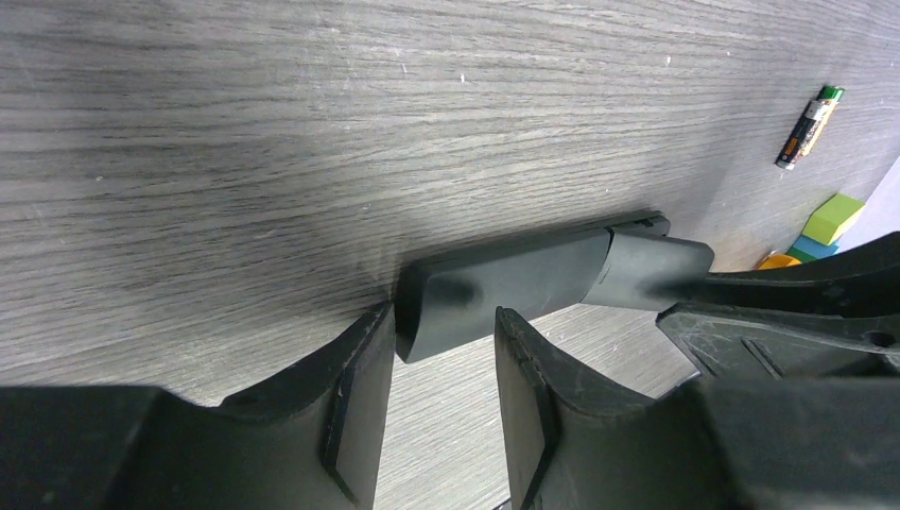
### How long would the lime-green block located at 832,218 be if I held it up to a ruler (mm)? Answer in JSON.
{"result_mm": 56}

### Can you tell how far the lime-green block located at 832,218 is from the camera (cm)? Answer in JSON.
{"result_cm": 43}

